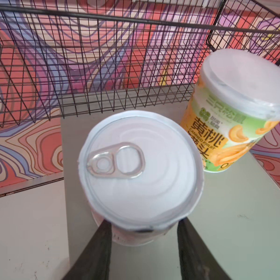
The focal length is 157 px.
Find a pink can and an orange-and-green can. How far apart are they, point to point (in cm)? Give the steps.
Pink can: pixel (141, 169), depth ~ 8.9 cm
Orange-and-green can: pixel (240, 109), depth ~ 10.8 cm
Difference across the image ~ 7.7 cm
Depth difference = 10.8 - 8.9 = 1.9 cm
Distance = sqrt(difference across the image**2 + depth difference**2) = sqrt(7.7**2 + 1.9**2) = 7.9 cm
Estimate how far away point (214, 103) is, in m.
0.119
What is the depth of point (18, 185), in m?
0.476
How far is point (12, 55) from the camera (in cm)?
26.3
